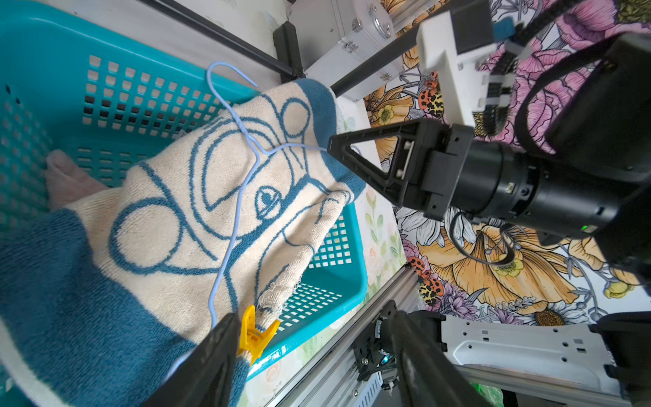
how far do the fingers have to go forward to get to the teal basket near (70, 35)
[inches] 5 in or so.
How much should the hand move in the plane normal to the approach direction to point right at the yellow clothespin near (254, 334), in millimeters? Move the gripper 53 mm left and 92 mm down.
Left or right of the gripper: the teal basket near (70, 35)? The teal basket near (70, 35)? left.
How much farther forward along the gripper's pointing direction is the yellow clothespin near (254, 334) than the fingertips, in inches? 2 in or so.
